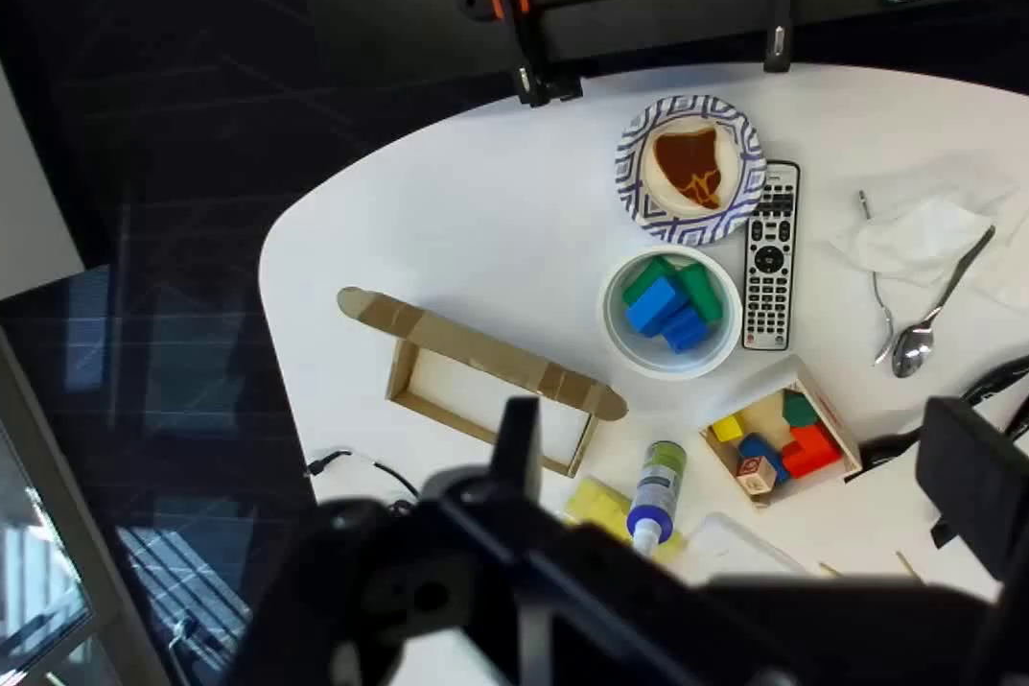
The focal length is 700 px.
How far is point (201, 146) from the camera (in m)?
1.75
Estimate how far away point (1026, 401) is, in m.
0.76
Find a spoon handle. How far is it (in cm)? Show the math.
Position in the image: (971, 255)
Edges: (923, 323), (992, 224)
Size in pixels = sqrt((992 - 923)^2 + (323 - 224)^2) = 121 px
Real size ≈ 11.7 cm
Depth = focal length * real size / size in pixels = 700 * 11.7 / 121 = 67.7 cm
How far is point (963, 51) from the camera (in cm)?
135.7
